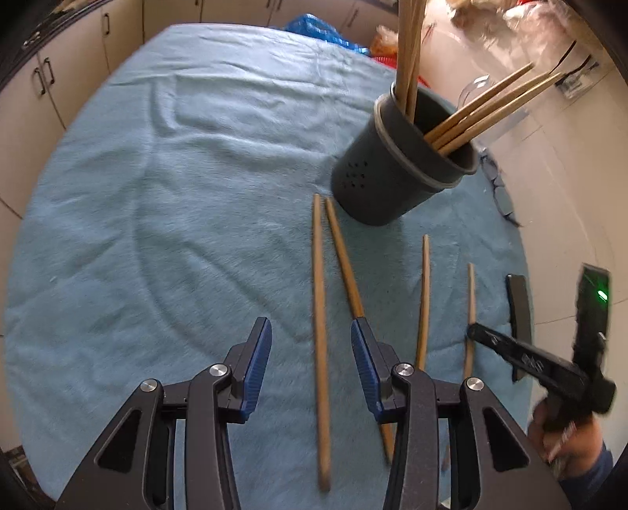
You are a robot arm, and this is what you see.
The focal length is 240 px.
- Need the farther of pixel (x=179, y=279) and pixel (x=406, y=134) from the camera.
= pixel (x=179, y=279)
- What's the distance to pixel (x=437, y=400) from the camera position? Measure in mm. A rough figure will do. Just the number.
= 63
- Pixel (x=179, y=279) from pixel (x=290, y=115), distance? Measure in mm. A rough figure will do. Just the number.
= 190
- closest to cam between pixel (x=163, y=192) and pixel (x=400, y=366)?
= pixel (x=400, y=366)
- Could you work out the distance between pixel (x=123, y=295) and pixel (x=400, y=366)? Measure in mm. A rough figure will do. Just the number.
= 166
